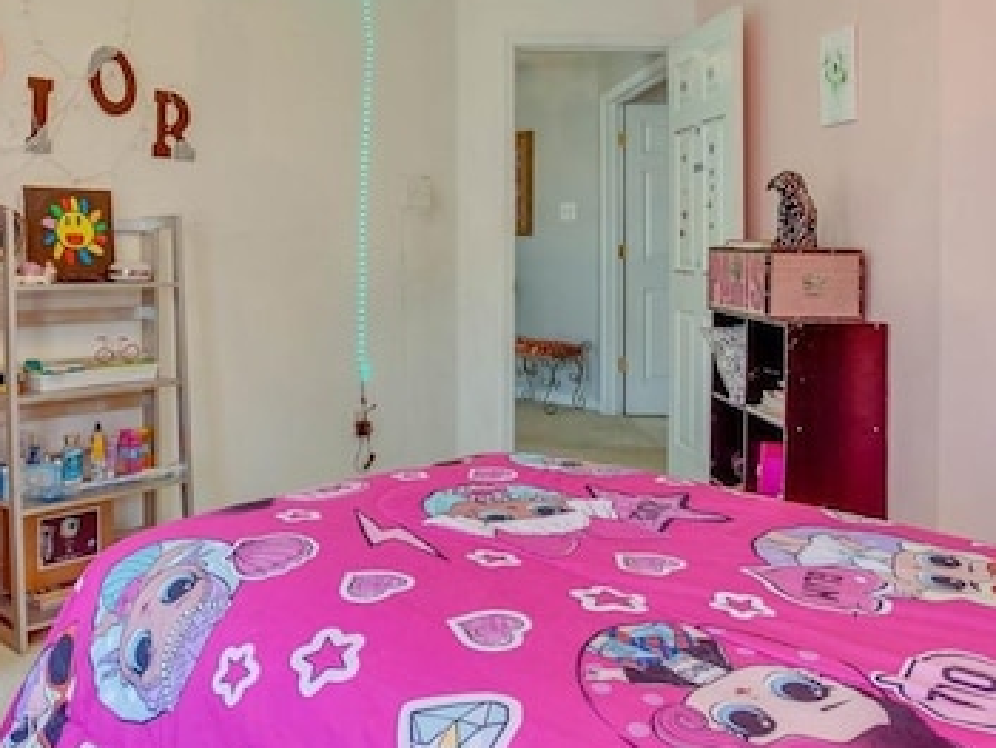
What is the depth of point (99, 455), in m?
2.90
